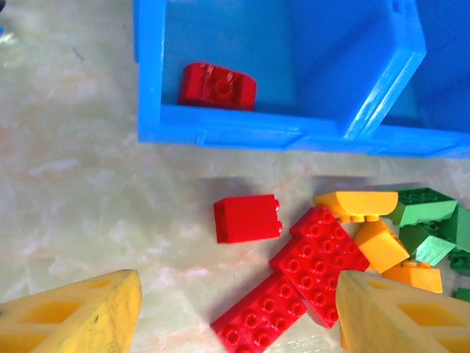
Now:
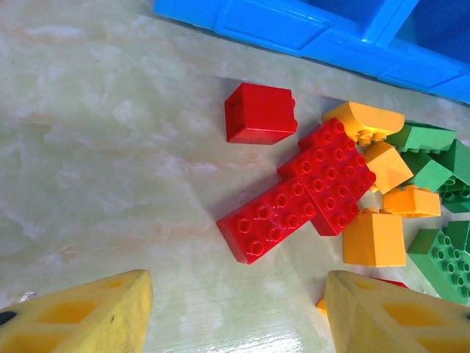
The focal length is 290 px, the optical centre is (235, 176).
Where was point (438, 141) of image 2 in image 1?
[437, 212]
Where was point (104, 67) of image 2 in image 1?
[99, 191]
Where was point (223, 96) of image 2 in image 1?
[212, 198]
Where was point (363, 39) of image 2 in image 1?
[345, 136]
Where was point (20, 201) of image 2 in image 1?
hidden
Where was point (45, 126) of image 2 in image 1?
[49, 259]
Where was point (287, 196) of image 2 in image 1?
[275, 300]
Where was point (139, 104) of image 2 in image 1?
[132, 221]
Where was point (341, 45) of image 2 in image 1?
[323, 142]
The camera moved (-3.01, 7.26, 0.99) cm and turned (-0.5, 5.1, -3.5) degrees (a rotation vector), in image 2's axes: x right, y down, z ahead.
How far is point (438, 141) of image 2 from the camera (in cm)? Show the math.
Match in image 1: (437, 212)
Lens distortion: small
Without the rotation = (437, 212) rotated by (0.5, -5.1, 3.5) degrees = (398, 218)
Disparity in y = 218 - 141 = 77 px
Pixels from centre = 218 - 176 = 42 px
Depth = (focal length * move down - pixels from centre * move ahead) / disparity = (290 * 7.26 - 42 * 0.99) / 77 = (2105.4 - 41.58) / 77 = 2063.82 / 77 = 26.8 cm
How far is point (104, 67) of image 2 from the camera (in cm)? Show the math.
Match in image 1: (99, 191)
Lens distortion: small
Without the rotation = (99, 191) rotated by (0.5, -5.1, 3.5) degrees = (65, 180)
Disparity in y = 180 - 67 = 113 px
Pixels from centre = 180 - 176 = 4 px
Depth = (focal length * move down - pixels from centre * move ahead) / disparity = (290 * 7.26 - 4 * 0.99) / 113 = (2105.4 - 3.96) / 113 = 2101.44 / 113 = 18.6 cm
